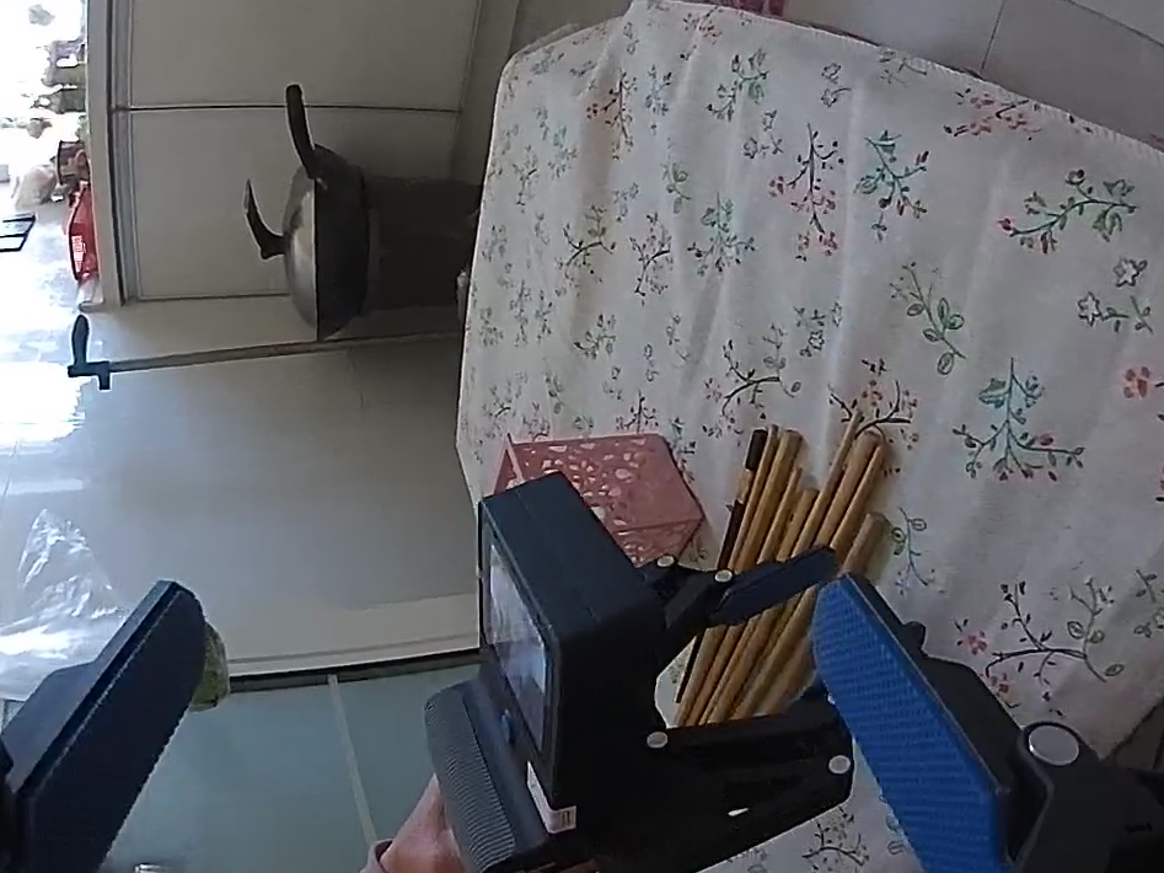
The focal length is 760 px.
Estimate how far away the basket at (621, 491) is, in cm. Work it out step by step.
Physical size: about 11.2 cm
Opposite edges: (528, 439), (702, 527)
Size in pixels = sqrt((702 - 528)^2 + (527 - 439)^2) = 195 px
Distance from the camera = focal length * physical size / size in pixels = 760 * 11.2 / 195 = 43.7 cm
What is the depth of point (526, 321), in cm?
63.5
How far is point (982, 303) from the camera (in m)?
0.236
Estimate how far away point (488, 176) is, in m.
0.694
